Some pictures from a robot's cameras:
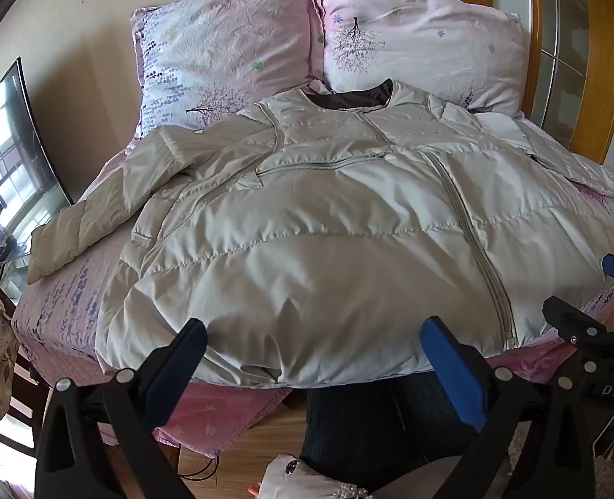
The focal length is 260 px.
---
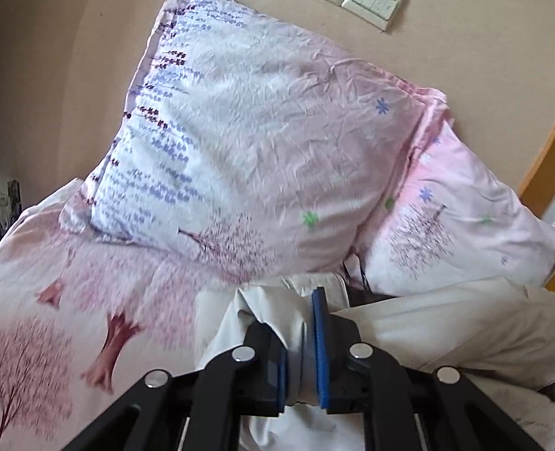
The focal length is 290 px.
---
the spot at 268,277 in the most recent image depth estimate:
403 millimeters.
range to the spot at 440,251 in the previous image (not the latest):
164 millimeters.
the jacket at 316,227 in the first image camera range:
178 millimeters.
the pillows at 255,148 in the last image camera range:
362 millimeters.
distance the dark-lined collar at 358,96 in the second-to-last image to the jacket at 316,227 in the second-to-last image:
432 millimeters.
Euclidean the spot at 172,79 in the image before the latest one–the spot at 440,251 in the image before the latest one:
618 millimeters.
